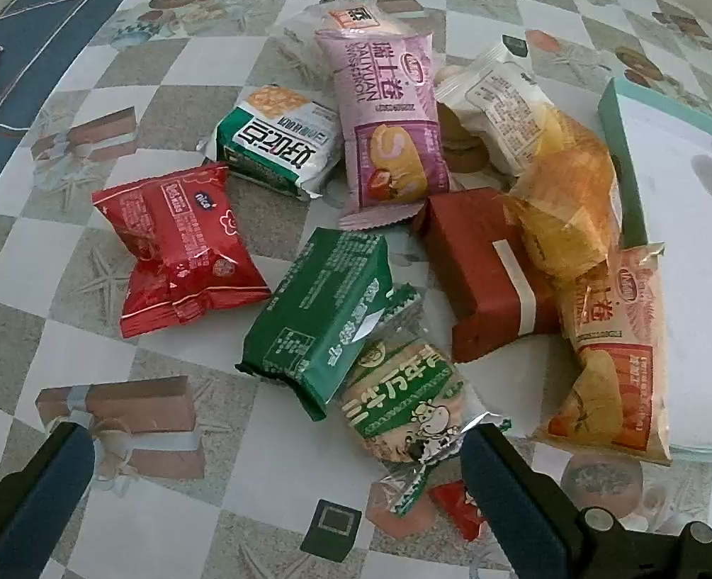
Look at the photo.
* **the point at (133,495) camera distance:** 16.6 cm
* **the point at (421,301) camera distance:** 20.7 cm
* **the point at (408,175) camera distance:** 20.2 cm
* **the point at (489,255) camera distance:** 18.7 cm
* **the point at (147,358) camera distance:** 19.4 cm
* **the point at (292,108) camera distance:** 22.0 cm
